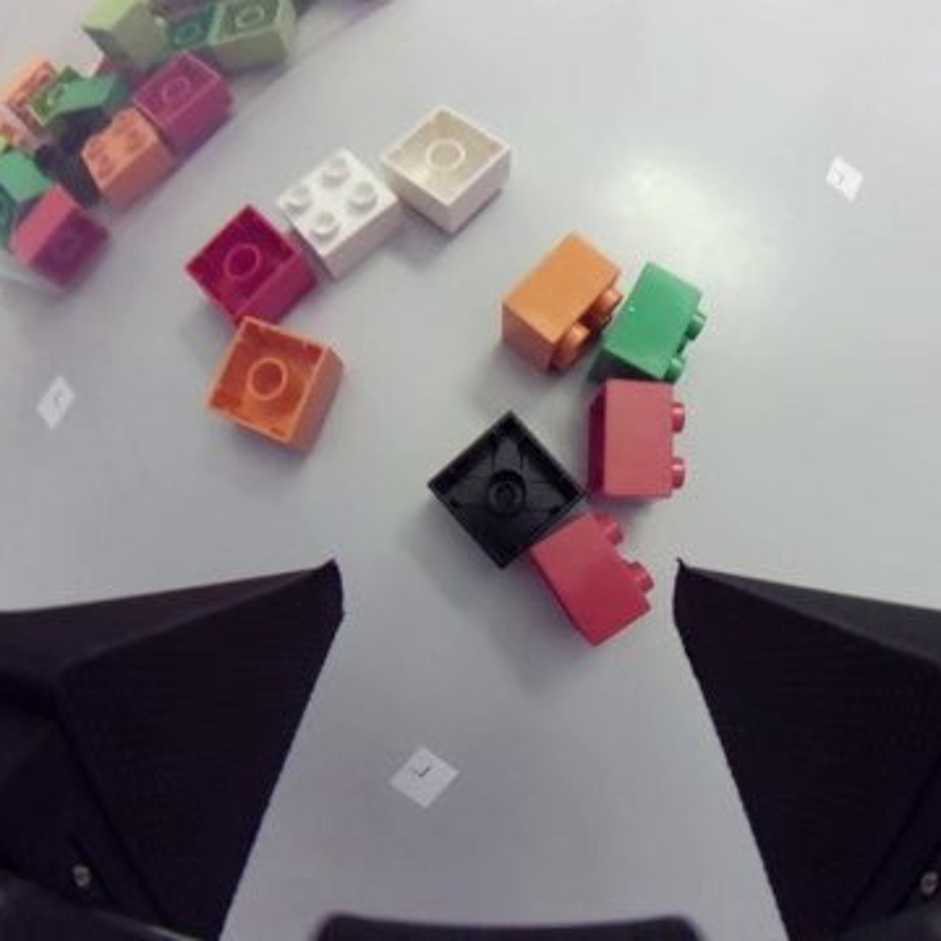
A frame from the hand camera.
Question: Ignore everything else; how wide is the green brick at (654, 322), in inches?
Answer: About 0.8 in.

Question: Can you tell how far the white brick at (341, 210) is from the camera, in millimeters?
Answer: About 182 mm.

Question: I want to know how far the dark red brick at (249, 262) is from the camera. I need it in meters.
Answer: About 0.184 m.

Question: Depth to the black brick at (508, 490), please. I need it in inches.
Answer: About 6.6 in.

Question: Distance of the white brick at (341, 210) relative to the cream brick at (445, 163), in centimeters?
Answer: About 4.0 cm.

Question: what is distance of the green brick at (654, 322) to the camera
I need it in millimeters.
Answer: About 162 mm.

